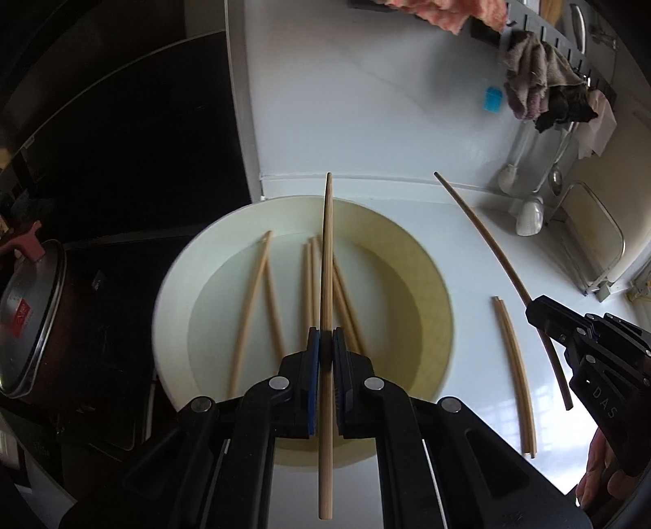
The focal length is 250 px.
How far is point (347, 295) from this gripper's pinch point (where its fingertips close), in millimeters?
149

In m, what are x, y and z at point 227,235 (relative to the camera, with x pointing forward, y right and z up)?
(0.289, -0.119, 0.045)

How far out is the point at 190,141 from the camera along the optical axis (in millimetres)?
255

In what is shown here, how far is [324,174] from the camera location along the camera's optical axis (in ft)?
1.33

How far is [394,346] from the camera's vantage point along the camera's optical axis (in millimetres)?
247

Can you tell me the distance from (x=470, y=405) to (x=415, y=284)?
6.39 inches

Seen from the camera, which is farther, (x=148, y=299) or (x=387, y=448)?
(x=148, y=299)

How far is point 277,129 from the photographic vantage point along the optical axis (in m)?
0.34

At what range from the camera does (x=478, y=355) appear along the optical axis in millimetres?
262

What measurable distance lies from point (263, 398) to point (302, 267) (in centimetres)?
23.9

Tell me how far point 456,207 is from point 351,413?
48.2 centimetres

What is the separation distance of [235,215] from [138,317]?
20.1 centimetres

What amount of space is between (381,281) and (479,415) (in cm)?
20.8

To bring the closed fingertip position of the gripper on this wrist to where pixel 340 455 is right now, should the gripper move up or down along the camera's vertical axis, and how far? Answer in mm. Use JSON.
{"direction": "down", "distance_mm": 107}

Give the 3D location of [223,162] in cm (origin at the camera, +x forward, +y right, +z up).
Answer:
(28.9, -13.3, 14.4)

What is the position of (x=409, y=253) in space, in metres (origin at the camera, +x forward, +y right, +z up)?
(0.275, 0.097, 0.021)

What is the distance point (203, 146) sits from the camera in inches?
10.44

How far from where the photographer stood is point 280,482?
6.98 inches

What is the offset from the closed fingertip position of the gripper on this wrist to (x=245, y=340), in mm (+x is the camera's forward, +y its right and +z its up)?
(112, -82, -35)

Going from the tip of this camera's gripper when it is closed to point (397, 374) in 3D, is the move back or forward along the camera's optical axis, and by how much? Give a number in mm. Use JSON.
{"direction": "forward", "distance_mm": 98}

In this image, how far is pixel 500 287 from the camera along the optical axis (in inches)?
12.83

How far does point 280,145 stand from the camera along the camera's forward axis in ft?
1.18

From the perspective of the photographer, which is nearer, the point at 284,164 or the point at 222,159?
the point at 222,159

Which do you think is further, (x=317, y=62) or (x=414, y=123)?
(x=414, y=123)

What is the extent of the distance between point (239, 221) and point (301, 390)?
256mm

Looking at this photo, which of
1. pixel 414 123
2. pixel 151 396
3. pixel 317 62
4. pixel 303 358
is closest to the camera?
pixel 303 358

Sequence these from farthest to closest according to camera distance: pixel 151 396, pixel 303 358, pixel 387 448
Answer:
pixel 151 396, pixel 303 358, pixel 387 448
